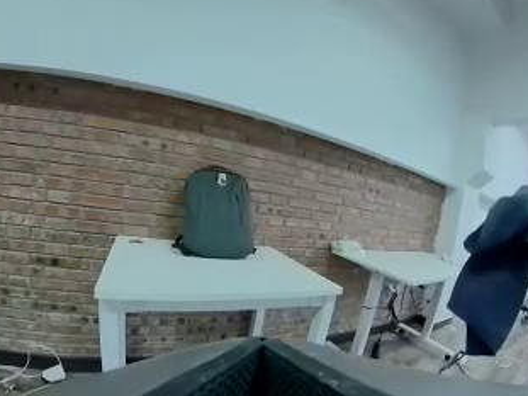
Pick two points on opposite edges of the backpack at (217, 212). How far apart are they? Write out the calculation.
Actual size ~ 28.5 cm
Endpoints: (185, 212), (252, 212)
Size in pixels = 252 - 185 = 67 px
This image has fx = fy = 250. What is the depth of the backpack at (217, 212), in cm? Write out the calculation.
Distance = focal length * actual size / size in pixels = 250 * 28.5 / 67 = 106.3 cm
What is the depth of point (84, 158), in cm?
99.7
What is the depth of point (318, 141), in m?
1.49
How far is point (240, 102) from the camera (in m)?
1.12
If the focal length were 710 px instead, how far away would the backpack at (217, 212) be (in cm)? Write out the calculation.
Distance = focal length * actual size / size in pixels = 710 * 28.5 / 67 = 302.0 cm
